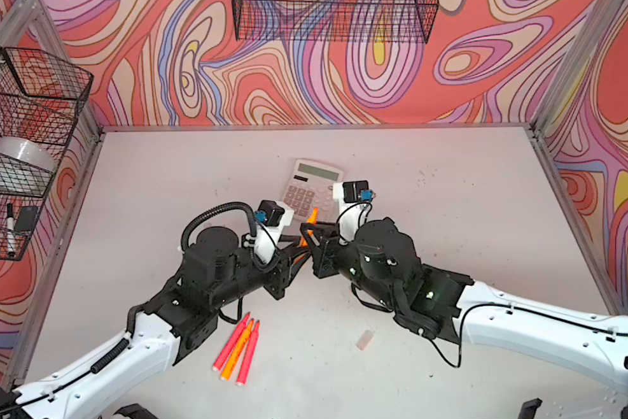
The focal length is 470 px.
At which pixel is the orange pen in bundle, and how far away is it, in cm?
(244, 335), 86.9 cm
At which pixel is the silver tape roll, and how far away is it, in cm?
(13, 165), 71.0 cm
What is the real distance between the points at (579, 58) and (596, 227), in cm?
40.0
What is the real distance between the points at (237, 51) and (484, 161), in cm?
67.6
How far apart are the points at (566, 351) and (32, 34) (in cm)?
110.3
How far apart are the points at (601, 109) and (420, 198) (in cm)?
44.4
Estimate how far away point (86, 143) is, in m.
1.24
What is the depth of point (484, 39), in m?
1.10
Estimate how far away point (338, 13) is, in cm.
105.1
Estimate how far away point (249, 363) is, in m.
0.84
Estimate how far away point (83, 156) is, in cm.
122.2
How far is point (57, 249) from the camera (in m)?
1.05
